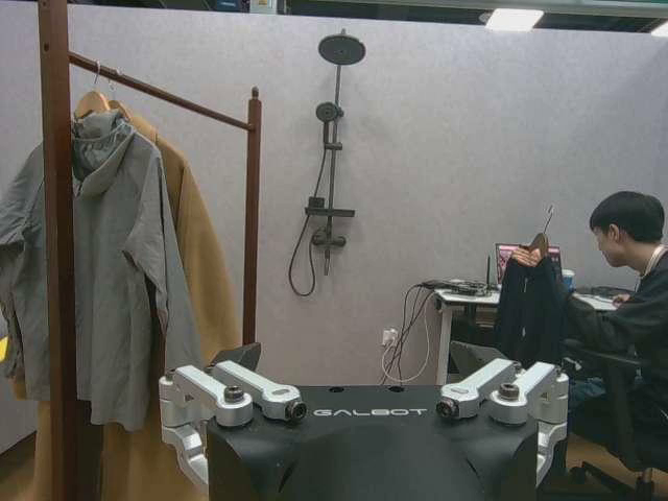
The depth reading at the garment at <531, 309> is 1.23 m.
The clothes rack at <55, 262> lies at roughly 0.86 m from the camera.
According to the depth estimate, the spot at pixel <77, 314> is 0.95 m from the camera.
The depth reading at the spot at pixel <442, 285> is 2.13 m.
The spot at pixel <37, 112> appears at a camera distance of 2.36 m.
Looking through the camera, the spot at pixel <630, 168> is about 2.28 m away.
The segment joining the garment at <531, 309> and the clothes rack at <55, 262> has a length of 1.24 m.
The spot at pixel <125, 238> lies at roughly 0.89 m from the camera.
